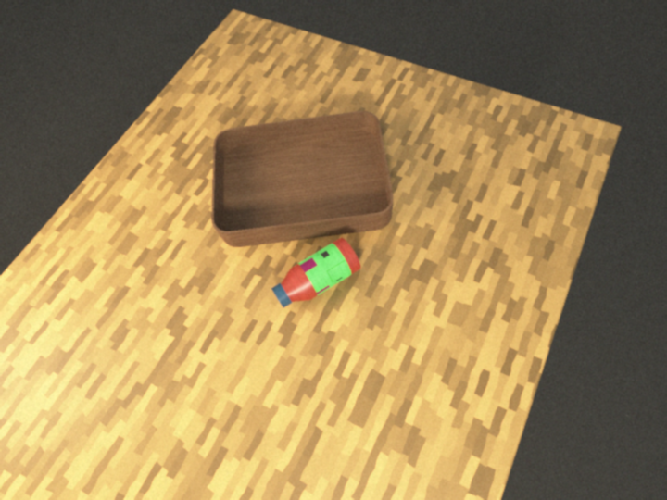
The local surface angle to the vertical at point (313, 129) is 0 deg.
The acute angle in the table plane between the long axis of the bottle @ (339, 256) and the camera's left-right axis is 32 deg.
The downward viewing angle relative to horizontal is 65 deg.
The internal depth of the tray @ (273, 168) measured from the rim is 1.6 in.
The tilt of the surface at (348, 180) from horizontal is 0 deg.
